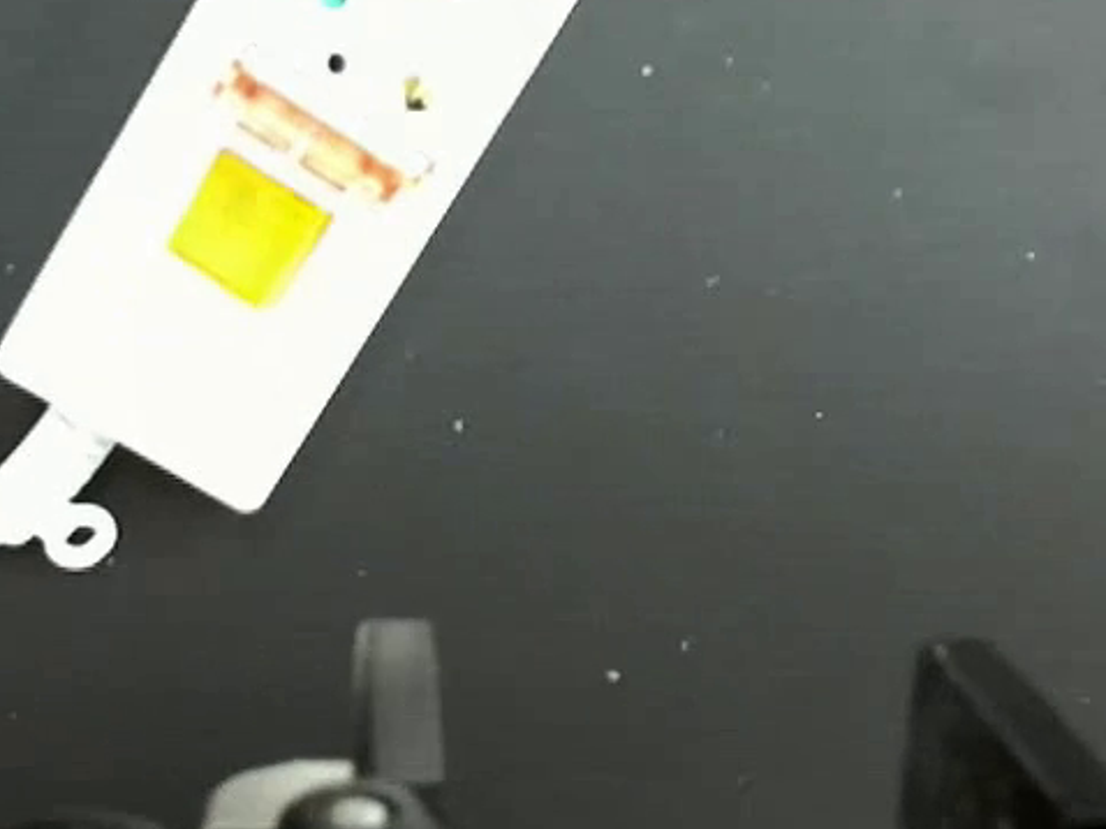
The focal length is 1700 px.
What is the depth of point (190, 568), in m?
0.322
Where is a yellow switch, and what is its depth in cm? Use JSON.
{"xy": [248, 230], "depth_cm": 27.5}
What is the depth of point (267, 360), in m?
0.281
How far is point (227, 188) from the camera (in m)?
0.272
